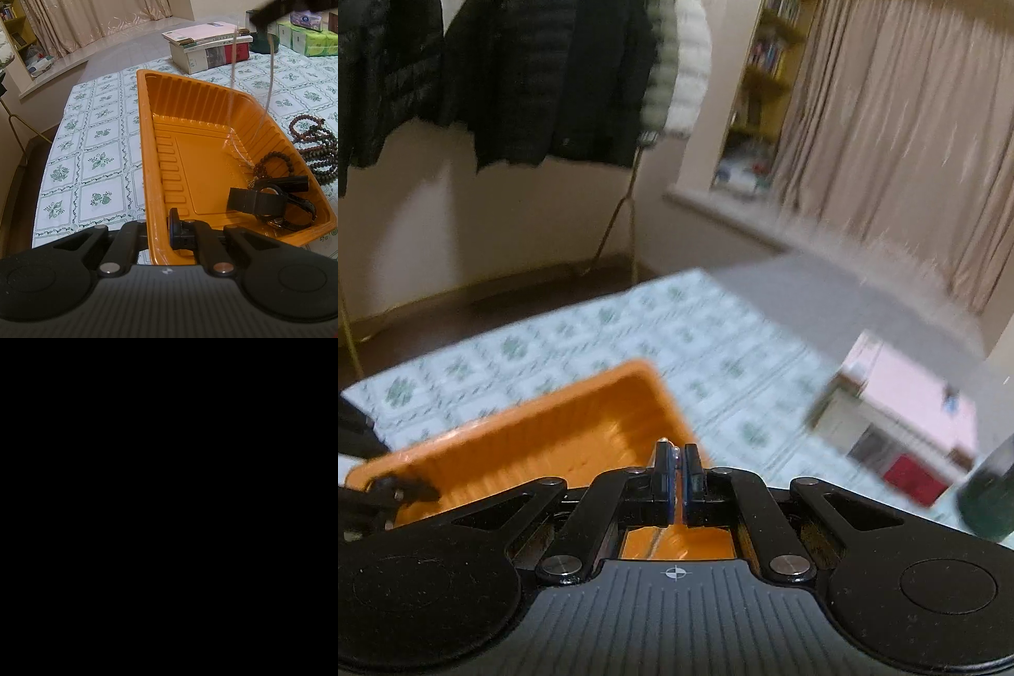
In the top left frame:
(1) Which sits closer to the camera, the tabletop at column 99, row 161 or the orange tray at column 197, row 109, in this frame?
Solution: the orange tray
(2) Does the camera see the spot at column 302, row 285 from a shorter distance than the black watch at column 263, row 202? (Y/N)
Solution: Y
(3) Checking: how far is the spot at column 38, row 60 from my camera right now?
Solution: around 53.0 inches
